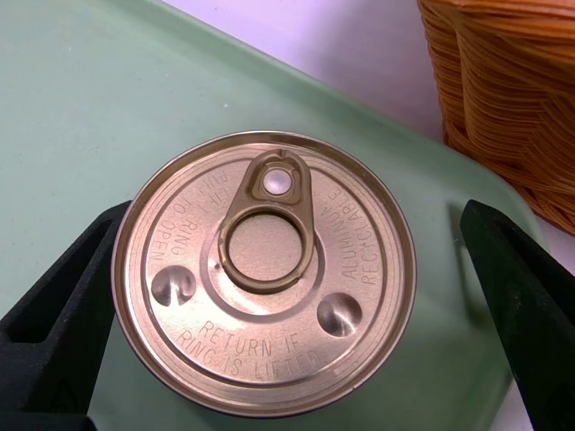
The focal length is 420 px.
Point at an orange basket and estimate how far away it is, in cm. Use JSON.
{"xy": [554, 62], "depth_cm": 6.1}
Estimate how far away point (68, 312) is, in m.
0.078
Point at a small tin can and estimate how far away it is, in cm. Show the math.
Pixel: (265, 267)
Opposite edges: (112, 274), (415, 274)
Span in pixels = 415 - 112 = 303 px
Real span ≈ 6.6 cm
Distance = focal length × real span / span in pixels = 420 × 6.6 / 303 = 9.1 cm
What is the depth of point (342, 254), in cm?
9.4
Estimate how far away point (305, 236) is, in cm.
9.3
